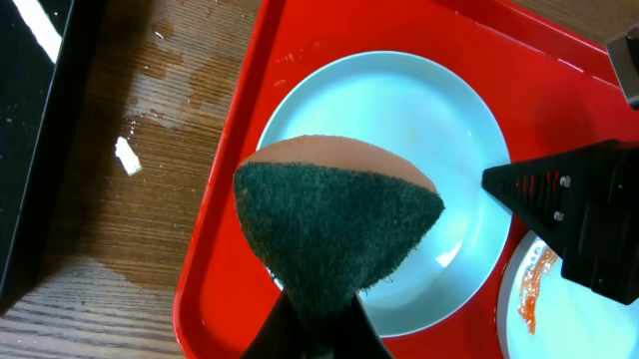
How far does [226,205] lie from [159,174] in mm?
45

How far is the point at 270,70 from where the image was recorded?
0.692 feet

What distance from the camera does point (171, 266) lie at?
0.201 meters

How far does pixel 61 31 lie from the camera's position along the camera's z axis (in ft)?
0.599

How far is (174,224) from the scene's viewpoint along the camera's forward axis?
7.90 inches

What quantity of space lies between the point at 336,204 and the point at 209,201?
13.9cm

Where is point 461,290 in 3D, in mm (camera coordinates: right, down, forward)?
(103, 80, 235)

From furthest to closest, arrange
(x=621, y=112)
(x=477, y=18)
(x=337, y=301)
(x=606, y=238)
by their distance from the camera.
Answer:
(x=621, y=112)
(x=477, y=18)
(x=606, y=238)
(x=337, y=301)

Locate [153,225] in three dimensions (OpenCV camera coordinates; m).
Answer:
(-0.103, 0.028, 0.198)

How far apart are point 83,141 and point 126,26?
0.073 meters

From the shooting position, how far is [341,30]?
22.1 centimetres

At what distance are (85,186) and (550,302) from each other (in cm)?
35.0

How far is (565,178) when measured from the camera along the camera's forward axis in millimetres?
183

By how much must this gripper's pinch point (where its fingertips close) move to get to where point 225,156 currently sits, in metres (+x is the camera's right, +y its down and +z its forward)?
(-0.056, -0.048, 0.098)

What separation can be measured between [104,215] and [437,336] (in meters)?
0.243

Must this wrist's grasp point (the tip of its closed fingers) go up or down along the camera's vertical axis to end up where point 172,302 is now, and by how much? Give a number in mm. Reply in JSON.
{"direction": "down", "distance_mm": 43}

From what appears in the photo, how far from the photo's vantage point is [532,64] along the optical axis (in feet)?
0.841

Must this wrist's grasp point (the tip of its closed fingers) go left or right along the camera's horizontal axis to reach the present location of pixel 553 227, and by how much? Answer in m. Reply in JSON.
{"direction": "right", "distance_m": 0.138}

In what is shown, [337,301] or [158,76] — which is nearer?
[337,301]

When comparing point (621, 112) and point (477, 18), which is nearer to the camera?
point (477, 18)

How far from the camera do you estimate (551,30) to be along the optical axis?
0.242m

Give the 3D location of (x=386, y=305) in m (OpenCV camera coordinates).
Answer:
(0.048, 0.090, 0.233)

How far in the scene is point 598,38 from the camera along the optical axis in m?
0.274

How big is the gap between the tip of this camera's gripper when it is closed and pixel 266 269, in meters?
0.125

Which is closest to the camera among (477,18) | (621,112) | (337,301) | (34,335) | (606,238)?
(337,301)

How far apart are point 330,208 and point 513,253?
0.248m

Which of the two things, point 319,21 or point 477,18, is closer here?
point 319,21
